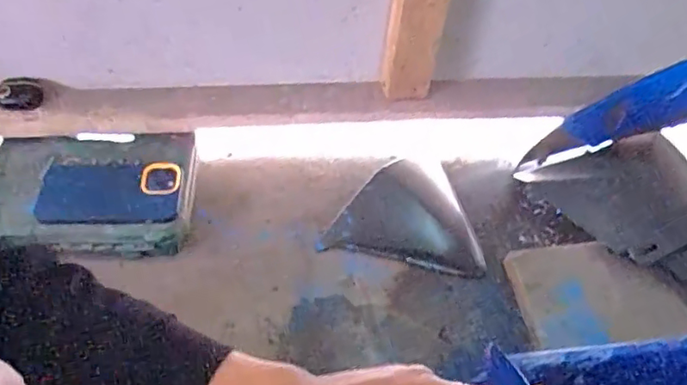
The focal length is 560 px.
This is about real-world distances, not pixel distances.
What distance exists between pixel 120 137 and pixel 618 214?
28.03 inches

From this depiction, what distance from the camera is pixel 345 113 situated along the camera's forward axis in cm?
75.3

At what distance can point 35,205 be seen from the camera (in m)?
0.698

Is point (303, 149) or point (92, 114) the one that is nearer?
point (92, 114)

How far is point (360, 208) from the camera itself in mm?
747

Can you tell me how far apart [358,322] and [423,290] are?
9.2cm

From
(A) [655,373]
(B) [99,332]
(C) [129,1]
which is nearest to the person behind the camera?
(B) [99,332]

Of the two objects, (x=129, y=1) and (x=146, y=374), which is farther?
(x=129, y=1)

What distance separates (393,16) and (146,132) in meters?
0.353

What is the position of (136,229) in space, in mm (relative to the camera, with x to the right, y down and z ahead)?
(-252, 45, 687)

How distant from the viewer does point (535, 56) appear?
786 millimetres

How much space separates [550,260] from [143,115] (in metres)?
0.560

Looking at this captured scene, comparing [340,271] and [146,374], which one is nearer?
[146,374]

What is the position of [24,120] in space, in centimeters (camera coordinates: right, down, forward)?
(-40.2, -9.1, 71.2)

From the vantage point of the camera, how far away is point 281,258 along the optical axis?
73.4cm

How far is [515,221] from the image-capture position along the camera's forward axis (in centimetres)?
84.2

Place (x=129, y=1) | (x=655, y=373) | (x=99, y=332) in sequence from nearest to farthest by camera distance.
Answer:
1. (x=99, y=332)
2. (x=655, y=373)
3. (x=129, y=1)

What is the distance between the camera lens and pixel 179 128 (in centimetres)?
74.8

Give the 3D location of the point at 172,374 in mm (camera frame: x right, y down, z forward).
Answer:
(-114, 121, 375)

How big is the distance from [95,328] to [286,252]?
393 millimetres

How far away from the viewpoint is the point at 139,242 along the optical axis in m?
0.691

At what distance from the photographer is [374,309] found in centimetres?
70.0

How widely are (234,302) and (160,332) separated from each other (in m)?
0.326
